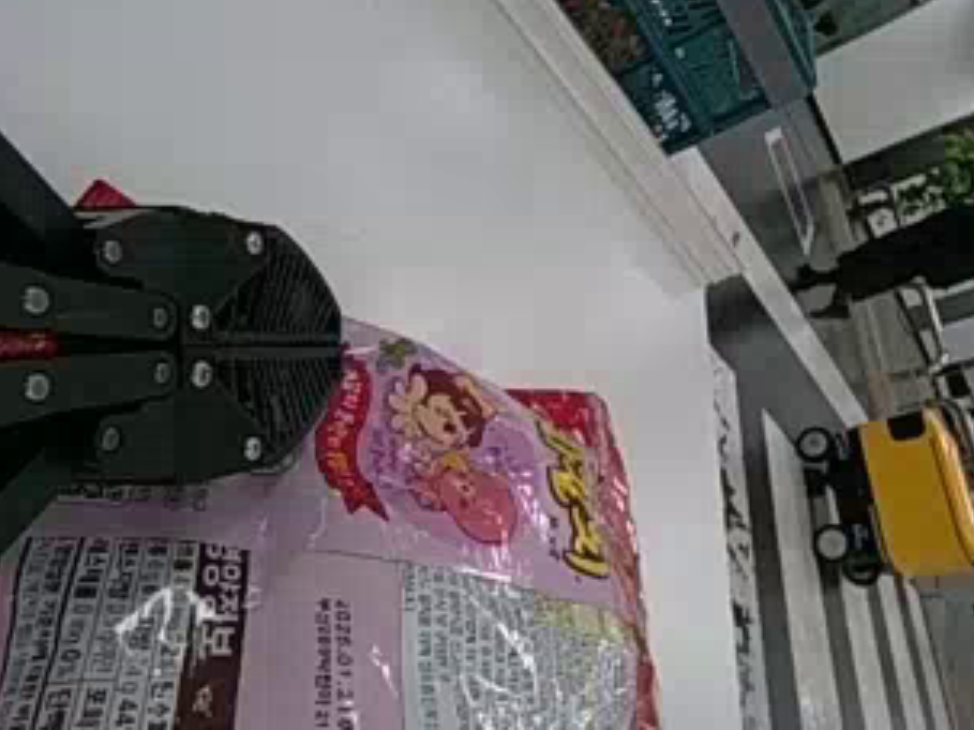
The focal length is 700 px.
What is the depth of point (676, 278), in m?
0.62
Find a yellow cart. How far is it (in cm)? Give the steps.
Position in the image: (904, 474)
Edge pixels: (884, 419), (914, 577)
Span in the image = sqrt((914 - 884)^2 + (577 - 419)^2) = 161 px
Actual span: about 76.5 cm
Distance from the camera = focal length * actual span / span in the image = 700 * 76.5 / 161 = 332.6 cm
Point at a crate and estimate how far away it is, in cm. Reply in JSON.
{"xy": [638, 1], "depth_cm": 50.9}
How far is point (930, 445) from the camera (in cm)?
335.3
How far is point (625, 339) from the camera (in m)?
0.50
